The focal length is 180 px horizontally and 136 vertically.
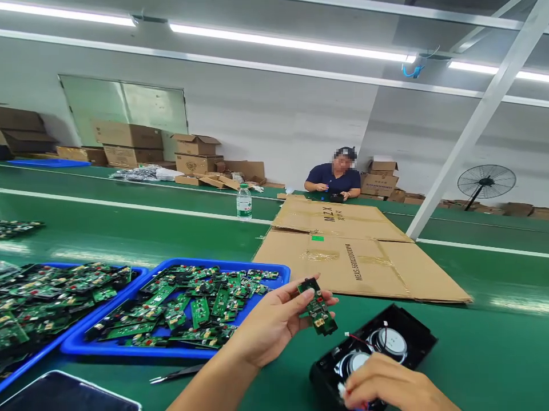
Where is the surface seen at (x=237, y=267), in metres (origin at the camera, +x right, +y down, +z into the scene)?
(-0.099, 0.235, 0.556)

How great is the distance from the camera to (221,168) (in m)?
3.720

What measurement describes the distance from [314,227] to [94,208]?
1.015m

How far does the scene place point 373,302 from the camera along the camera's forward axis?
0.376 metres

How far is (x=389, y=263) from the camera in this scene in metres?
0.569

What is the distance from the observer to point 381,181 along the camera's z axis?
304.2 cm

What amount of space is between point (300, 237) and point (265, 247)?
0.501ft

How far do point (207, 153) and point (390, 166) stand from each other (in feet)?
11.116

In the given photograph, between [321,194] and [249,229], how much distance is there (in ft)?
2.410

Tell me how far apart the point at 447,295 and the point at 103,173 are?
230.1cm

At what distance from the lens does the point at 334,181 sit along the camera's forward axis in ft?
5.031

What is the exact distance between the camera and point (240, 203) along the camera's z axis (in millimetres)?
878

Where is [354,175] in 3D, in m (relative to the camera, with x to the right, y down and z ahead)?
(0.760, -0.387, 1.605)

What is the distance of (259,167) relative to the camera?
3610 mm

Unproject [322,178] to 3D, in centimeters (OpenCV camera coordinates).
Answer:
(42.5, -32.1, 154.5)

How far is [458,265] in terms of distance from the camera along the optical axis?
1.918 feet

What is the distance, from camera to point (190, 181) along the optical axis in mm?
1557
